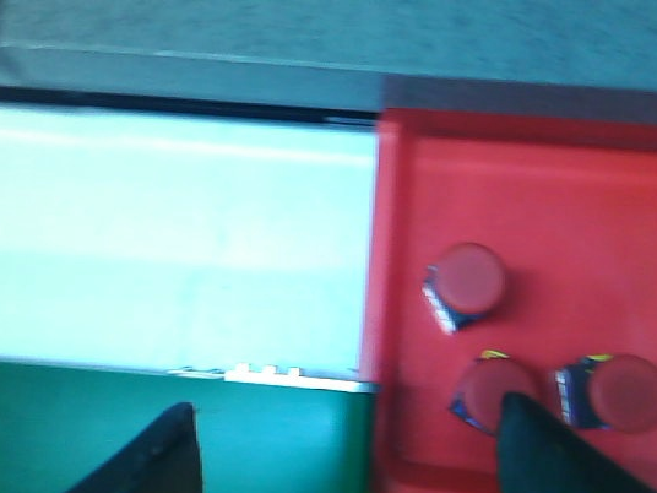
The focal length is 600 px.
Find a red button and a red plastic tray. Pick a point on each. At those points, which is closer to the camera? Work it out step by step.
Red button: at (628, 389), depth ≈ 29.8 cm
Red plastic tray: at (612, 223), depth ≈ 38.7 cm
Depths: 29.8 < 38.7
Closer to the camera: red button
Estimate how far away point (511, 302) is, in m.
0.384
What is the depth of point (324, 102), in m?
0.371
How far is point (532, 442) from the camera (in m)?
0.096
